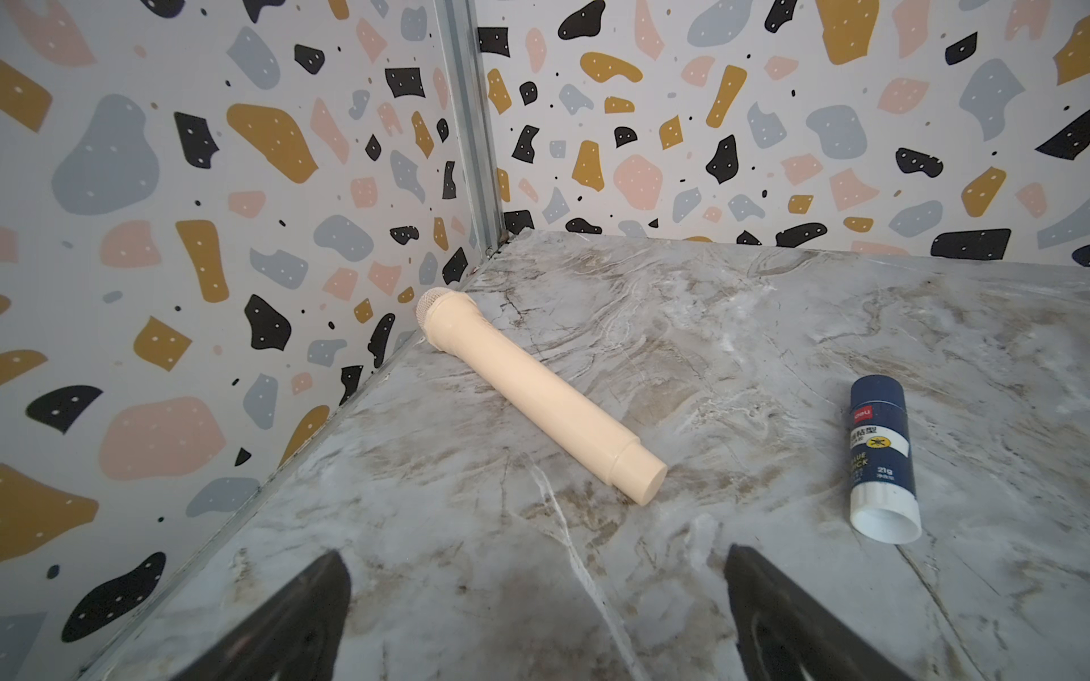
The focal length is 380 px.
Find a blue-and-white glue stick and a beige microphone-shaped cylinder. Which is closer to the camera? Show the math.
Blue-and-white glue stick: at (881, 457), depth ≈ 19.4 cm
Beige microphone-shaped cylinder: at (539, 400), depth ≈ 24.0 cm
Compare the depths: 19.4 < 24.0
Closer: blue-and-white glue stick
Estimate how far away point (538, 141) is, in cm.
47.3
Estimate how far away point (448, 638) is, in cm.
17.3
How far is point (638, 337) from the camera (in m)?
0.324
